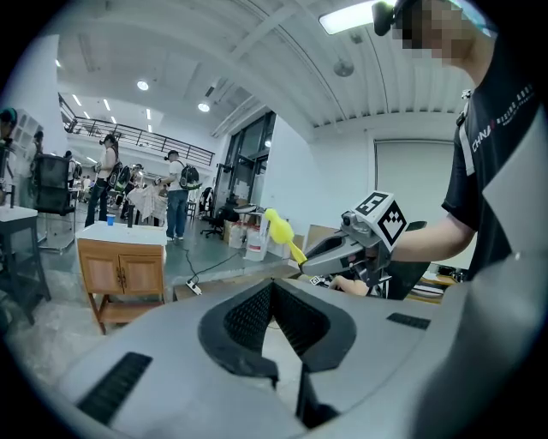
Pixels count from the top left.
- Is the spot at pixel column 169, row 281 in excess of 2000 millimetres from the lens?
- No.
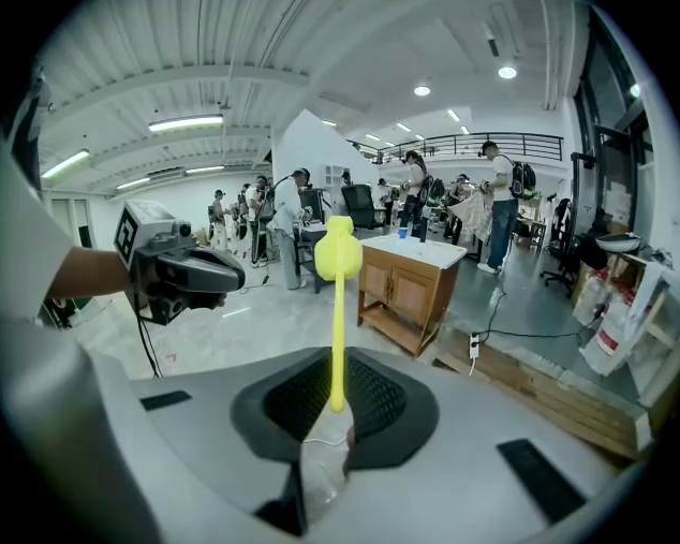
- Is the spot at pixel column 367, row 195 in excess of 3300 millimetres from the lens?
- No.
